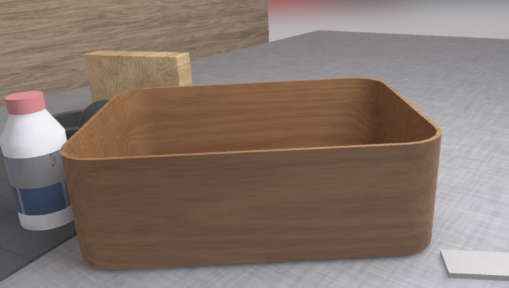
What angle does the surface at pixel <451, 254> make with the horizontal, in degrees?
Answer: ~0 deg
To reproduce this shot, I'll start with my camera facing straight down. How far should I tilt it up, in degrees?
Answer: ~69 deg
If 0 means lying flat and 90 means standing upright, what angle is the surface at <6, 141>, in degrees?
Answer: ~60 deg
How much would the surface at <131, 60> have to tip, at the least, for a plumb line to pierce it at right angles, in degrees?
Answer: ~90 deg
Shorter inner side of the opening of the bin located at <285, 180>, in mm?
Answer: ~203 mm
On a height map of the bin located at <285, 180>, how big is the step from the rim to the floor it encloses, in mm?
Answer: ~87 mm
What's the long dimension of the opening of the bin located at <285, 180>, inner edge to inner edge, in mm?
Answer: ~280 mm
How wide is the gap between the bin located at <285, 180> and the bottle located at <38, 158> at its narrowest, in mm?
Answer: ~23 mm
